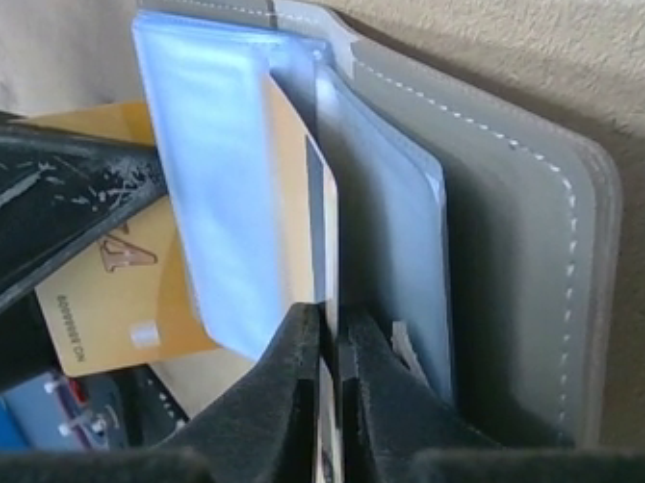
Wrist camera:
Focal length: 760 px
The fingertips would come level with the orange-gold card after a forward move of 4.4 centimetres.
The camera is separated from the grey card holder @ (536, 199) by 10.6 centimetres.
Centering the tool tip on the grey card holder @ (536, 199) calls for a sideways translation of 2.9 centimetres to the right.
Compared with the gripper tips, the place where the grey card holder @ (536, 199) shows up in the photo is higher.
